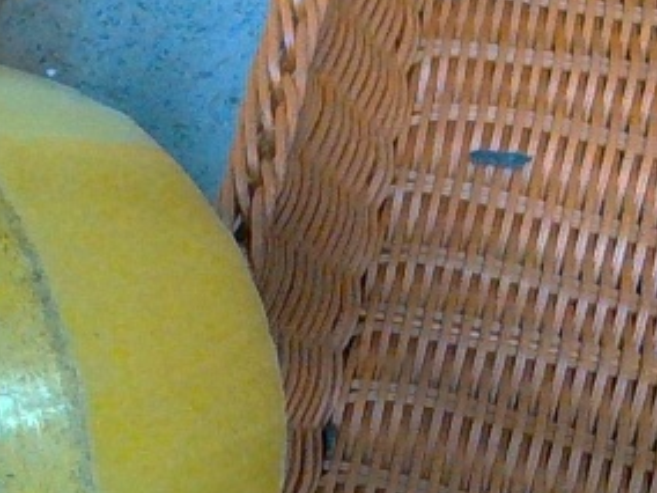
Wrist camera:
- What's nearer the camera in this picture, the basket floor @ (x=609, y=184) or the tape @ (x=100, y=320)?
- The tape.
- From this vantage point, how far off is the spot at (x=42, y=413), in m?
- 0.081 meters.
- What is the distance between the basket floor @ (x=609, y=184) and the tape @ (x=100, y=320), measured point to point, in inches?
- 8.2 inches.
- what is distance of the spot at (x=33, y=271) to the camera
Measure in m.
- 0.082 meters.
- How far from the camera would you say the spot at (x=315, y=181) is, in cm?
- 23.4 centimeters.
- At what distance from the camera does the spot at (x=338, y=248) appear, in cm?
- 24.6 centimeters.
